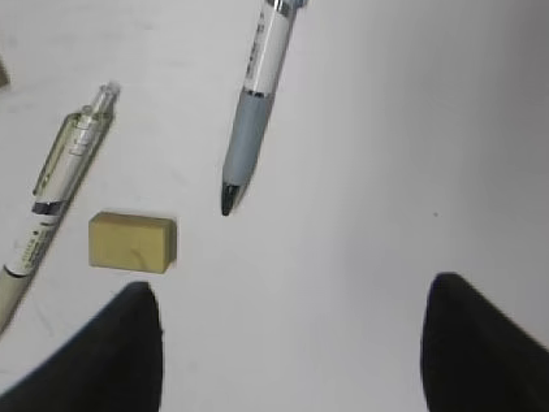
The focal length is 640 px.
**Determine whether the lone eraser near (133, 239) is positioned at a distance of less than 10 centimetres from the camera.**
no

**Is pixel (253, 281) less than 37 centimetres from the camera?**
yes

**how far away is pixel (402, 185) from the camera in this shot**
approximately 25.8 centimetres

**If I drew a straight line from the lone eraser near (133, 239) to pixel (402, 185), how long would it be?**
approximately 11.3 centimetres

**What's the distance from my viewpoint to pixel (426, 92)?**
approximately 24.5 centimetres

